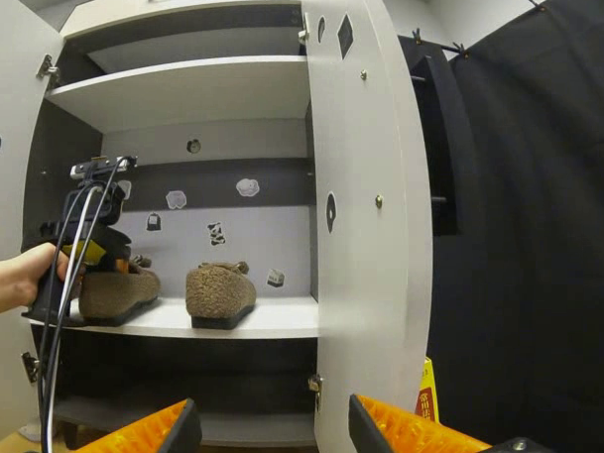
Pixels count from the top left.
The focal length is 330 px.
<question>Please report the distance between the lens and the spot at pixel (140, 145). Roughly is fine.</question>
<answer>62 centimetres</answer>
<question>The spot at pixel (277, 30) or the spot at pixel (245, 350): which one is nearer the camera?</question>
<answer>The spot at pixel (277, 30)</answer>
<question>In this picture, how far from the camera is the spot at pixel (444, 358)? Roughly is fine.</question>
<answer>80 centimetres</answer>
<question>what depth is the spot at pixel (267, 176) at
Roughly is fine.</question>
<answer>65 centimetres</answer>
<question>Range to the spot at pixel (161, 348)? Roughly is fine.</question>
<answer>60 centimetres</answer>
